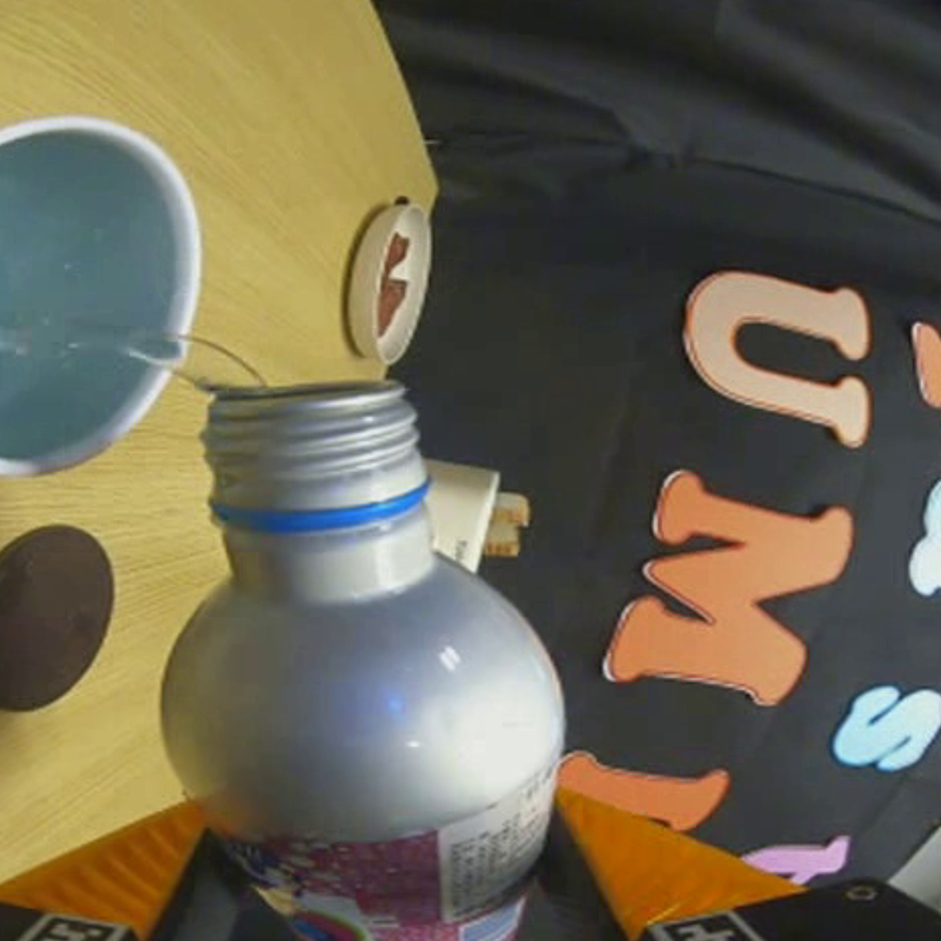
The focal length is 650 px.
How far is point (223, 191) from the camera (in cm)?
30.2
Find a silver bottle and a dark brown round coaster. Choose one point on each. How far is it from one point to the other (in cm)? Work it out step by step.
Silver bottle: at (357, 699), depth ≈ 8.9 cm
Dark brown round coaster: at (35, 616), depth ≈ 27.4 cm
Offset in the image plane ≈ 15.7 cm
Depth offset = 27.4 - 8.9 = 18.5 cm
Total distance = √(offset in the image plane² + depth offset²) = √(15.7² + 18.5²) = 24.3 cm
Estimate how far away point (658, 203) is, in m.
0.772
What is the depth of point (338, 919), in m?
0.109
